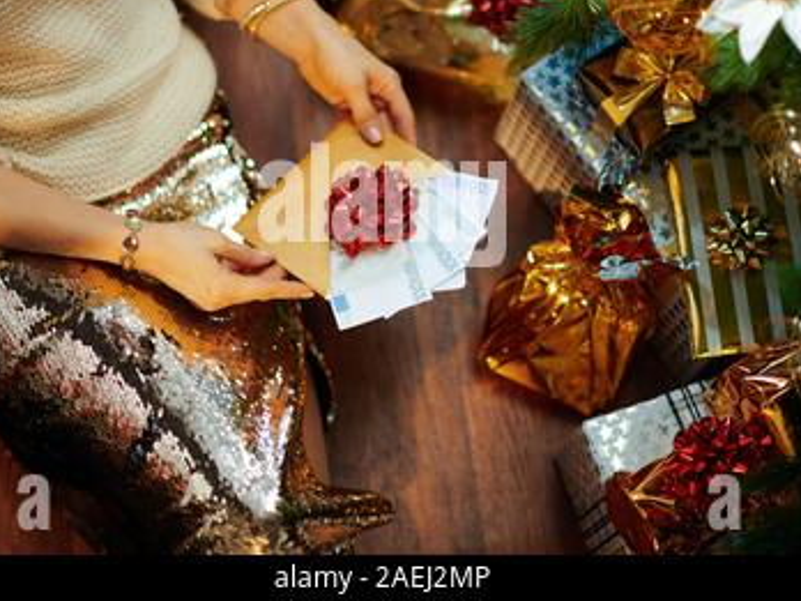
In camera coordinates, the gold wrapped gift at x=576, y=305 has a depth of 173cm.
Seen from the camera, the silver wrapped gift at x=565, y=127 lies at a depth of 170cm.
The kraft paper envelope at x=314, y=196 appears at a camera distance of 157cm.
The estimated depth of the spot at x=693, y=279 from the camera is 161cm.
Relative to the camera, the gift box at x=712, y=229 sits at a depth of 161cm.
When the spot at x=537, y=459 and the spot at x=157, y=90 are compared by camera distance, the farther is the spot at x=537, y=459.
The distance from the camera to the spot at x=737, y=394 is 151cm.
